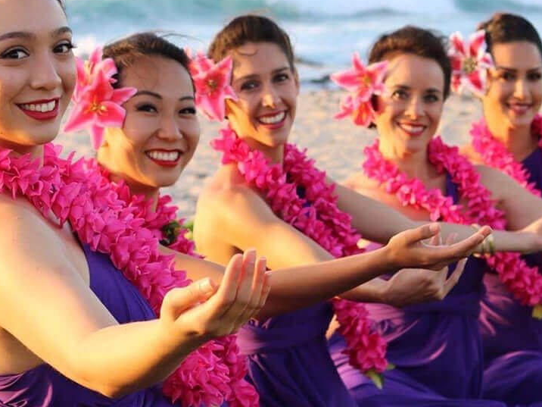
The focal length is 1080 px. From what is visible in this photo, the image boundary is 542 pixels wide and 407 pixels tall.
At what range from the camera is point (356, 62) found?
446cm

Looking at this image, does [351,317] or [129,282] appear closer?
[129,282]

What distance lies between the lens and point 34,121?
2369 mm

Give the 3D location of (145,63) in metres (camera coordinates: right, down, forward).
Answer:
(-0.38, -0.43, 3.30)

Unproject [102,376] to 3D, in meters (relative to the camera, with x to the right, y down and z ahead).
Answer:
(-0.31, 0.31, 1.97)

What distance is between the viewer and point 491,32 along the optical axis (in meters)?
5.00

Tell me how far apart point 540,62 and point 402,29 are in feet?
2.80

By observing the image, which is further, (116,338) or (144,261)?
(144,261)

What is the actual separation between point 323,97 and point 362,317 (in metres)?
12.5

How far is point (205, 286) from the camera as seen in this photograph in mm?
1817

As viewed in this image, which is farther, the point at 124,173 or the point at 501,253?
the point at 501,253

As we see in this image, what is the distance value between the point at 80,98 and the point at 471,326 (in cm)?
188

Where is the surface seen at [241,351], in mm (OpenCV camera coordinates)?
(-100, 505, 3693)

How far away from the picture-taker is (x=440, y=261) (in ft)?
8.76

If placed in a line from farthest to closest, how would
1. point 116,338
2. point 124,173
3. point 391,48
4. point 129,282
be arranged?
point 391,48 > point 124,173 > point 129,282 > point 116,338

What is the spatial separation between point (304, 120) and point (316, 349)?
34.7 feet

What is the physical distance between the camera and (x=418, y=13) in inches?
1198

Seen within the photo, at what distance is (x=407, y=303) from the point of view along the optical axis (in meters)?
3.21

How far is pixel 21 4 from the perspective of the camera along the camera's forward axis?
7.64ft

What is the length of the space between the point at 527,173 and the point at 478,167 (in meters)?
0.42

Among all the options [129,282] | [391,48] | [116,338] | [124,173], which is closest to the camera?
[116,338]

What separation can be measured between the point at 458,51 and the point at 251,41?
143 centimetres

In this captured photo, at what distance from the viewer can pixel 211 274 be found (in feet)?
10.0
